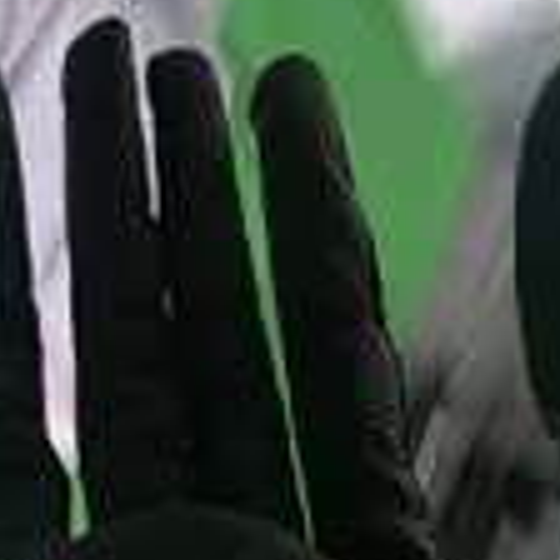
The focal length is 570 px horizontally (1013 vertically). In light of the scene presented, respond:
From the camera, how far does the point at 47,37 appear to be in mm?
696

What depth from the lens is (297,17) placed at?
1477 mm

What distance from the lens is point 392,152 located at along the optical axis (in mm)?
1650

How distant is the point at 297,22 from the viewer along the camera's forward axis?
4.848 ft

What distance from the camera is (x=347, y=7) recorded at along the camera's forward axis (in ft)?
5.116

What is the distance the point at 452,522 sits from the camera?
7.966 ft

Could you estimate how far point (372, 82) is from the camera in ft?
5.290

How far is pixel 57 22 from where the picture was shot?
0.703 meters
